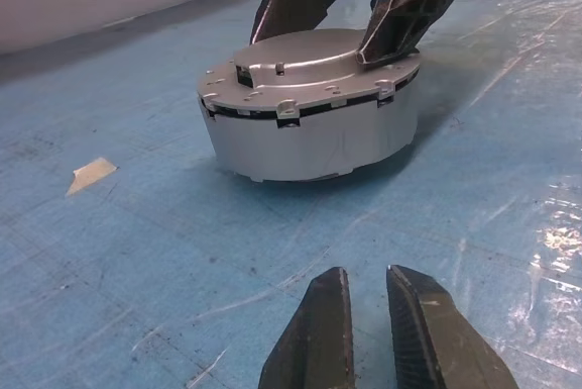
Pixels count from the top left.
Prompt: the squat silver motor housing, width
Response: ~7.9 cm

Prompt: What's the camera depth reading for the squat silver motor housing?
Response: ~13.4 cm

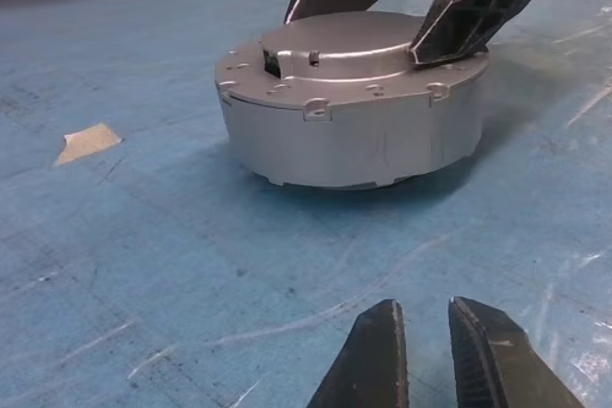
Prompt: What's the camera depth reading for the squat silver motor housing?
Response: ~13.5 cm

